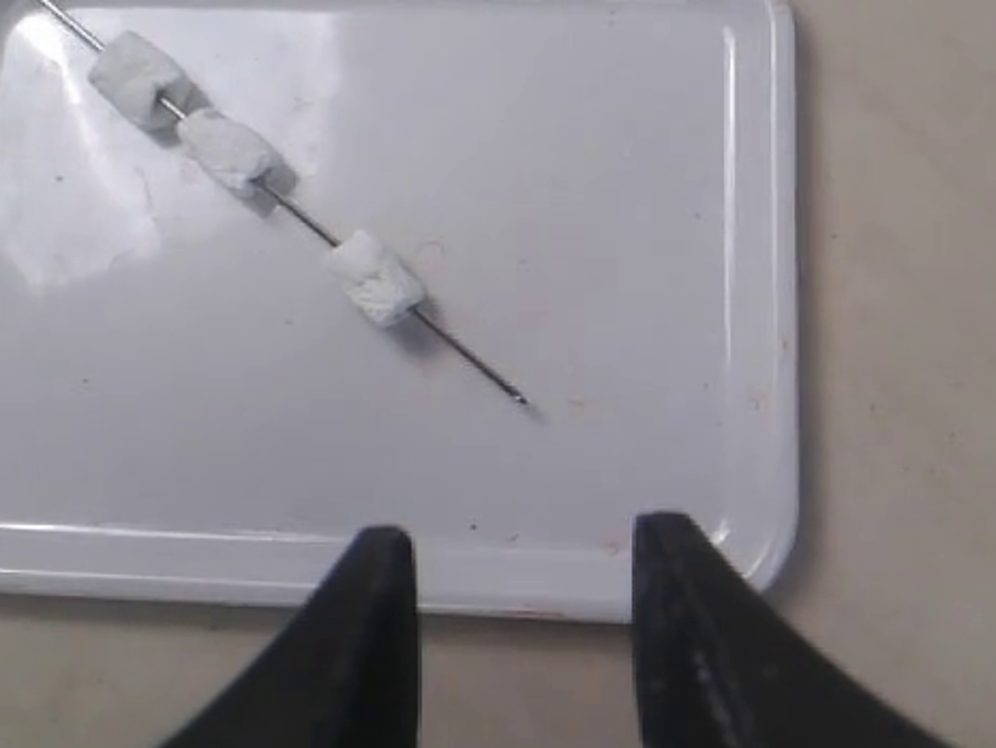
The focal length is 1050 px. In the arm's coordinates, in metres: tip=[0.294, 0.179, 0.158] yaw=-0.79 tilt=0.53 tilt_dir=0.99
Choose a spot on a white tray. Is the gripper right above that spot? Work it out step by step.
White tray: at (138, 401)
Where the gripper would land: (582, 539)
Gap right in the image ≈ -0.130 m
Gap up in the image ≈ 0.037 m
Image right, in the arm's axes = (cos(yaw), sin(yaw)) = (cos(-0.79), sin(-0.79)) = (0.704, -0.710)
Image up, in the arm's axes = (-sin(yaw), cos(yaw)) = (0.710, 0.704)
Move = gap right × image right + gap up × image up = -0.130 × (0.704, -0.710) + 0.037 × (0.710, 0.704) = (-0.065, 0.118) m
New position = tip + move = (0.294, 0.179) + (-0.065, 0.118) = (0.229, 0.297) m
Distance to move = √((-0.065)² + 0.118²) = 0.135 m
Lined up (within 0.02 m)? 0.135 ≥ 0.02, so no
